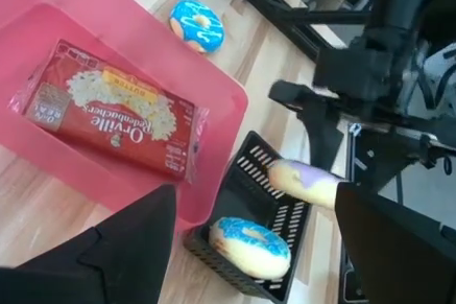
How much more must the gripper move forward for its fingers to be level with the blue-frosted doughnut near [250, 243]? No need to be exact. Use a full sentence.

Ignoring sideways offset, the blue-frosted doughnut near [250, 243] is ahead of the fingertips along the gripper's axis by 161 millimetres.

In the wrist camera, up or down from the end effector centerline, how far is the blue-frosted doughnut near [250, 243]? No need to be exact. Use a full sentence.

Seen from the wrist camera, the blue-frosted doughnut near [250, 243] sits off the gripper axis vertically, at 140 millimetres down.

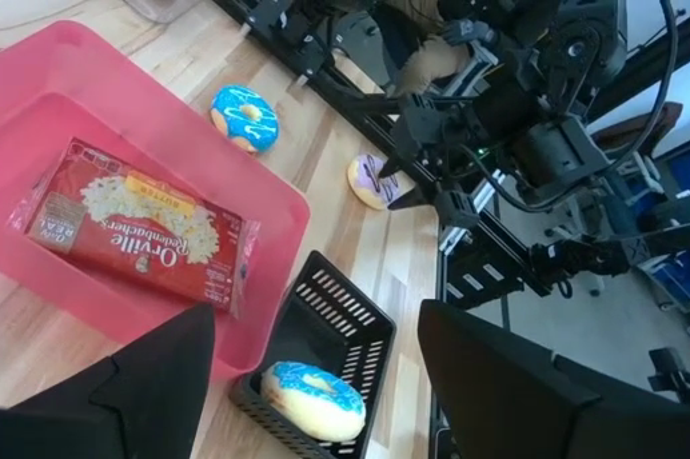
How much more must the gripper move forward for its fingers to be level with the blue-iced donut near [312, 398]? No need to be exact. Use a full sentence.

Ignoring sideways offset, the blue-iced donut near [312, 398] is ahead of the fingertips along the gripper's axis by 155 millimetres.

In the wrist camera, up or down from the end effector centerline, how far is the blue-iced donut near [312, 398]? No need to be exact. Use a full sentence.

Seen from the wrist camera, the blue-iced donut near [312, 398] sits off the gripper axis vertically, at 152 millimetres down.

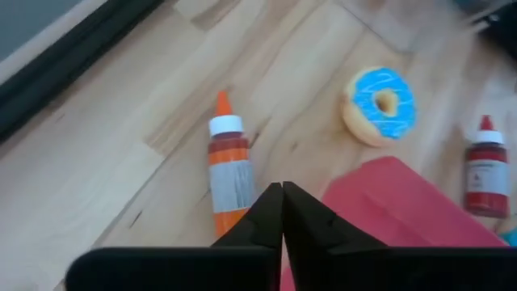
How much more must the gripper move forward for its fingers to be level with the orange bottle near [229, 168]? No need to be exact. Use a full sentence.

Ignoring sideways offset, the orange bottle near [229, 168] is ahead of the fingertips along the gripper's axis by 86 millimetres.

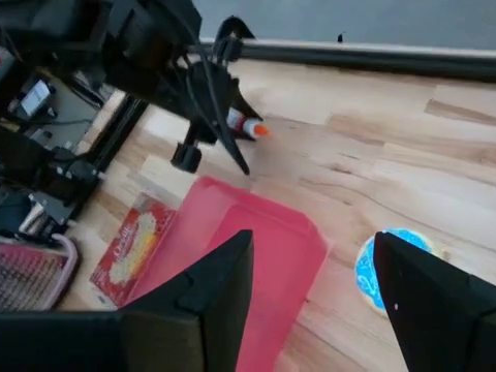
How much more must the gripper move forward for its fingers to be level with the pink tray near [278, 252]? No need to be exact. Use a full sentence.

Ignoring sideways offset, the pink tray near [278, 252] is ahead of the fingertips along the gripper's axis by 255 millimetres.

